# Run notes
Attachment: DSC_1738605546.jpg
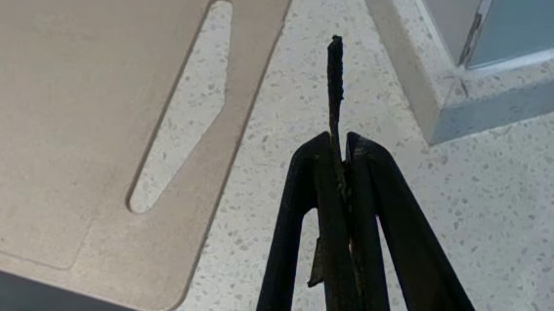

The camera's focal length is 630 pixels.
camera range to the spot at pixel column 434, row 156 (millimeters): 339
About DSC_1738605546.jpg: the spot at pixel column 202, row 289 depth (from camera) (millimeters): 311
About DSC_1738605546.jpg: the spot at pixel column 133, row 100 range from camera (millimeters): 363
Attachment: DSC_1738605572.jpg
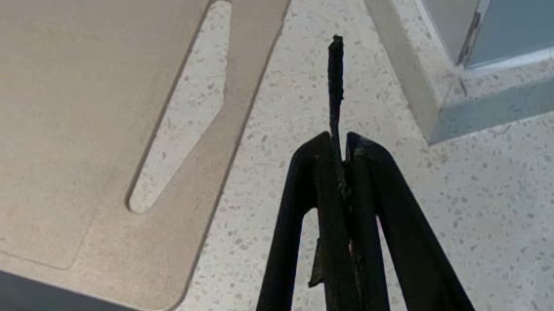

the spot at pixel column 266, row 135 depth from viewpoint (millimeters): 348
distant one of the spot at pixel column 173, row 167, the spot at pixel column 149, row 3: spot at pixel column 149, row 3
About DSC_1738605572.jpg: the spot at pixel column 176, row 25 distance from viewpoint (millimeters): 386
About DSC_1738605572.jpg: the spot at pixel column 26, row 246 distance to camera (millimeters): 327
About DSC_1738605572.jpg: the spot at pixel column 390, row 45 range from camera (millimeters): 355
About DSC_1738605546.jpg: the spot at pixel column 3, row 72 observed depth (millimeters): 377
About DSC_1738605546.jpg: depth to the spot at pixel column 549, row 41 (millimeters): 310
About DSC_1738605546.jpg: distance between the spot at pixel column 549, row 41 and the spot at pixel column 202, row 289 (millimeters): 210
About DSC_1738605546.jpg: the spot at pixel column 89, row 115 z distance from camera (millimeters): 360
